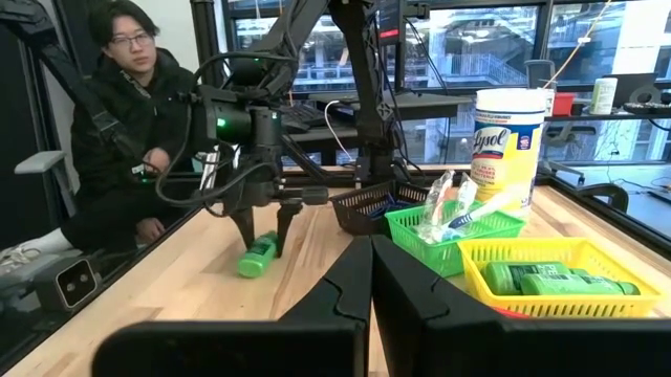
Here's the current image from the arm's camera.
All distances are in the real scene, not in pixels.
1. How far off is the point at <332, 281> from the point at <324, 54>? Use a full sentence.
Between the point at <324, 54> and the point at <332, 281>, the distance is 352.5 cm.
2. How far off is the point at <326, 215> from the point at <167, 338>? Use a full sentence.
Between the point at <167, 338> and the point at <326, 215>, the distance is 61.1 cm.
3. How far off is the point at <461, 30> from the point at <539, 54>? Use a full sentence.
Between the point at <539, 54> and the point at <461, 30>, the distance is 82.0 cm.
4. Can you tell me whether the point at <324, 54> or the point at <167, 338> is closer to the camera? Use a full sentence.
Measured from the camera, the closer of the point at <324, 54> and the point at <167, 338> is the point at <167, 338>.
5. Report the depth value at the point at <539, 54>. Tell me briefly.
The depth of the point at <539, 54> is 340.8 cm.
